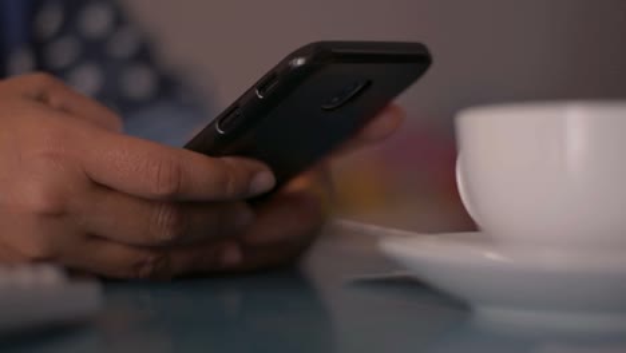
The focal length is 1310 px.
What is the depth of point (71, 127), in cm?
56.1
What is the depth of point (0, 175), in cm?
58.3
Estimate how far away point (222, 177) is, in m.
0.55
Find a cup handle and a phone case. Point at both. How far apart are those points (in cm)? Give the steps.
Cup handle: at (464, 189), depth ≈ 50.5 cm
Phone case: at (313, 103), depth ≈ 56.3 cm
Offset across the image ≈ 6.9 cm
Depth offset = 56.3 - 50.5 = 5.8 cm
Straight-line distance = √(offset across the image² + depth offset²) = √(6.9² + 5.8²) = 9.0 cm
